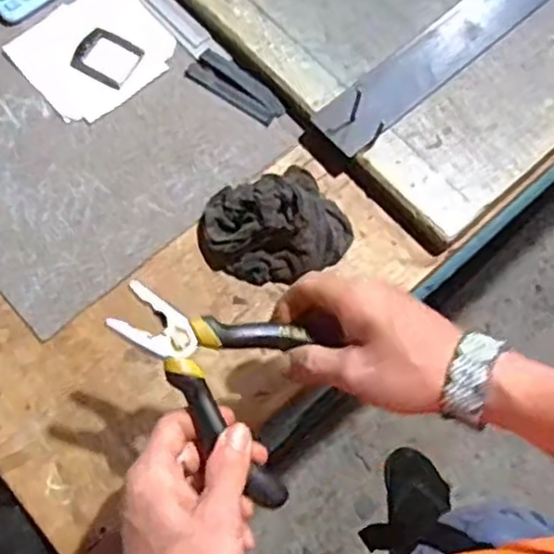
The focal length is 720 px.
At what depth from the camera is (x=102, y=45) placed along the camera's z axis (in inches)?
24.99

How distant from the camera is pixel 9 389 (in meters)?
0.530

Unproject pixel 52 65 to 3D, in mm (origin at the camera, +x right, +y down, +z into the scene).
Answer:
(-200, -188, 626)

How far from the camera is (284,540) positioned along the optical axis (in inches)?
50.02

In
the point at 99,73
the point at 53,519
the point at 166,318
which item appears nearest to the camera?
the point at 166,318

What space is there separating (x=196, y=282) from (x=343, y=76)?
0.219 m

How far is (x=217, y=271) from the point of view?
57.6 centimetres

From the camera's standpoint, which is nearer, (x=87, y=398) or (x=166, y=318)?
(x=166, y=318)

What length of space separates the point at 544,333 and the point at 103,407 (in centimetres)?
112.5

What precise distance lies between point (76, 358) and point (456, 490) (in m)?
1.002

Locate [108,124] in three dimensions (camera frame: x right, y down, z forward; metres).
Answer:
(-0.147, -0.132, 0.612)

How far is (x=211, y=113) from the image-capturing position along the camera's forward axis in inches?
24.55

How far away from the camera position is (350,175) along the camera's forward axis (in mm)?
605

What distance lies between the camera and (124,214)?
58.2cm

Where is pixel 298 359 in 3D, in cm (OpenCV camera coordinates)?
(1.3, 5.1, 44.7)

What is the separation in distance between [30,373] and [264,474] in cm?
21.0

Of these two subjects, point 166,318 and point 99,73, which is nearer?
point 166,318

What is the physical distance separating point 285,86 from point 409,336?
0.286m

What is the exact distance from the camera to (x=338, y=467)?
131.0 centimetres

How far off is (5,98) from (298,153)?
26.0 cm

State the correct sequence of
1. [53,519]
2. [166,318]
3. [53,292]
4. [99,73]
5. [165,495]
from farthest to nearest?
[99,73] → [53,292] → [53,519] → [166,318] → [165,495]

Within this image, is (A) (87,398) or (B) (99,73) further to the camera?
(B) (99,73)

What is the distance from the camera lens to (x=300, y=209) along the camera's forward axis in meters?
0.546
